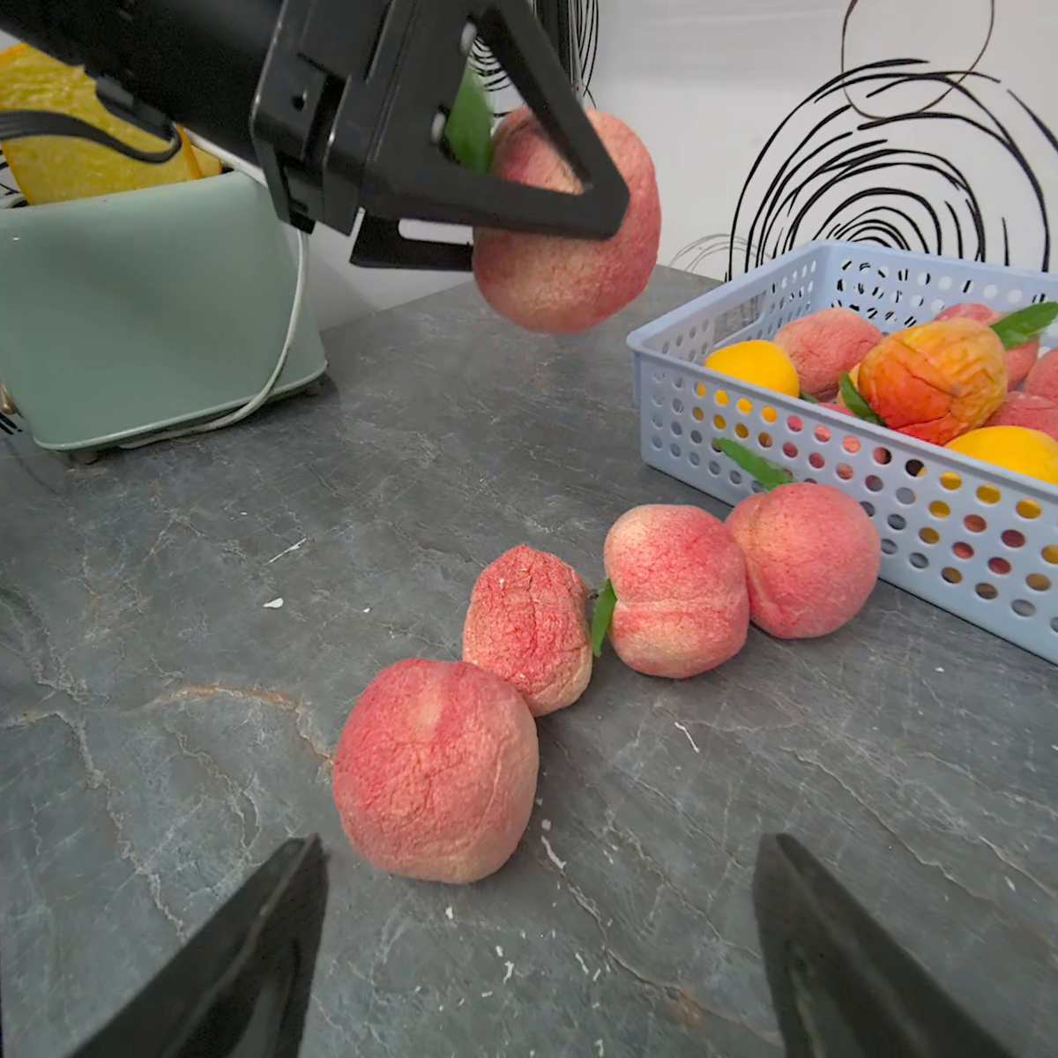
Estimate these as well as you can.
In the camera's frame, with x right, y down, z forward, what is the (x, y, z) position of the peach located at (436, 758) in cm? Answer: (-3.3, 6.9, 19.0)
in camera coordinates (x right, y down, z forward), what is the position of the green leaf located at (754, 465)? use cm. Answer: (10.5, -2.8, 28.8)
